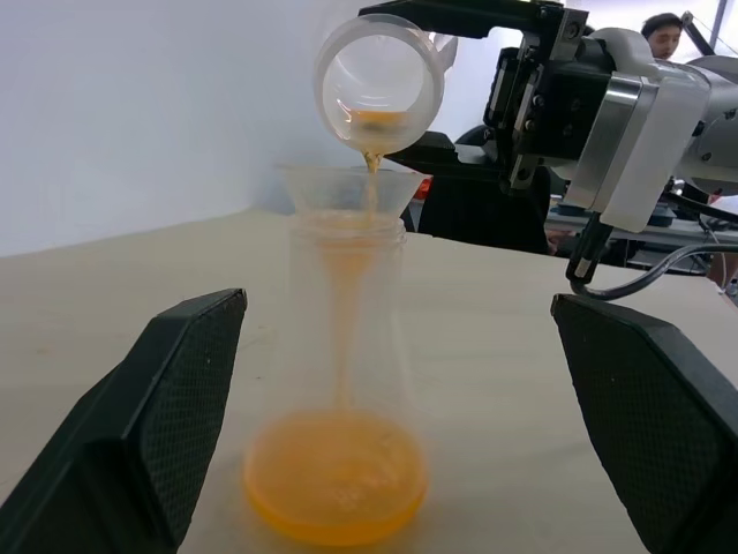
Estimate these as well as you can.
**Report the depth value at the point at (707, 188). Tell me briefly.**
It's about 20.2 cm away.

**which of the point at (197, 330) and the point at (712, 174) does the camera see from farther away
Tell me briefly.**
The point at (712, 174) is further away.

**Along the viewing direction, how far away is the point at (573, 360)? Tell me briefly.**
9.4 cm from the camera.

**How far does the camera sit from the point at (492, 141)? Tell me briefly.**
Roughly 21.3 cm from the viewpoint.

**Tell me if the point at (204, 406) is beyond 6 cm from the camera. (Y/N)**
Y.

